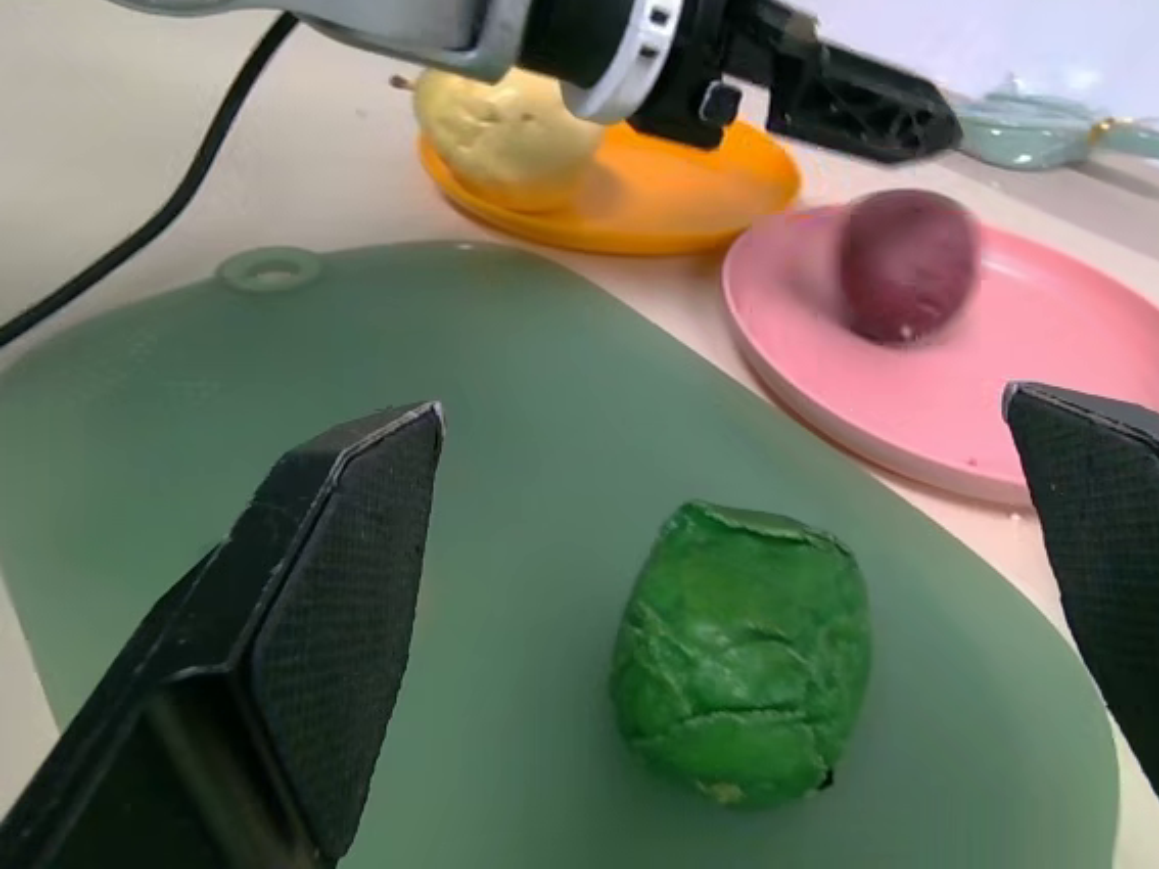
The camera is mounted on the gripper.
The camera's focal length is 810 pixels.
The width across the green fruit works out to 49 millimeters.
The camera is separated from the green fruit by 151 millimeters.
